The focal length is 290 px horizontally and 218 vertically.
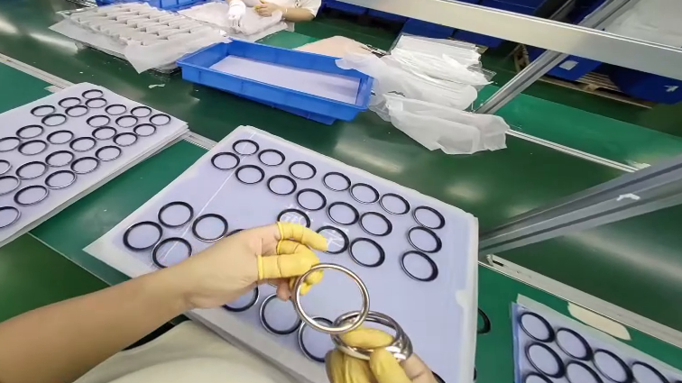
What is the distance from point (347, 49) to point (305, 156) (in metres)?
1.080

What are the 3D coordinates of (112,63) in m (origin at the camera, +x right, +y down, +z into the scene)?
(-0.825, -0.610, 0.775)

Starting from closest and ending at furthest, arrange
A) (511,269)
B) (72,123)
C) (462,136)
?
1. (72,123)
2. (511,269)
3. (462,136)

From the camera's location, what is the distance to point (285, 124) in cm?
96.3

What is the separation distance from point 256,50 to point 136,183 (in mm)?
747

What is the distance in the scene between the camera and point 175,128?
0.646 meters

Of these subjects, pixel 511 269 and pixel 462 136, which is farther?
pixel 462 136

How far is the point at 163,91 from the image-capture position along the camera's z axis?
845 mm

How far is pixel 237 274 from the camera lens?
0.736ft

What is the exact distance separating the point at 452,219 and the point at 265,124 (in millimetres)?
674

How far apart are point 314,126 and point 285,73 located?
0.923ft

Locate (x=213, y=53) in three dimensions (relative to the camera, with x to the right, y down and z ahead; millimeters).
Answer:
(-409, -605, 782)

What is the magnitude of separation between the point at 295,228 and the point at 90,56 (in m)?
1.257

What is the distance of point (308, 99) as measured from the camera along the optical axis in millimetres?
737

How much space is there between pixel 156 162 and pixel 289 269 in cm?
58.4

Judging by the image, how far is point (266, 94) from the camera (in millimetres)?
726

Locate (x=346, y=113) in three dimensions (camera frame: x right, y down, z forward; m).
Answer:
(0.018, -0.278, 0.764)

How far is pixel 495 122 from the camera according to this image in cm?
98.4

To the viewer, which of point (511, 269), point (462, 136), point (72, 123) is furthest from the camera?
point (462, 136)

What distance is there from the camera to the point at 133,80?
0.797 meters

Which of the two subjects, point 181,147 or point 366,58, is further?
point 366,58

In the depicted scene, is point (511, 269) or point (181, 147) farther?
point (511, 269)

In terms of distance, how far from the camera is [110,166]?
0.532m
